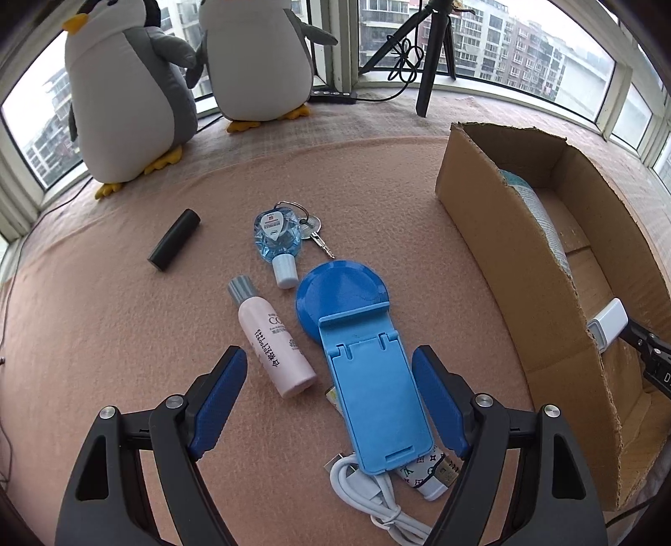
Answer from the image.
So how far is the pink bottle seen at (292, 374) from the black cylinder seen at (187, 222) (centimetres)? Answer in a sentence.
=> Taking depth into account, the pink bottle seen at (292, 374) and the black cylinder seen at (187, 222) are 13.8 cm apart.
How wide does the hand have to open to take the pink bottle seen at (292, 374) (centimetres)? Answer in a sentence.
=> To fit around the pink bottle seen at (292, 374), the fingers should spread 1.9 cm.
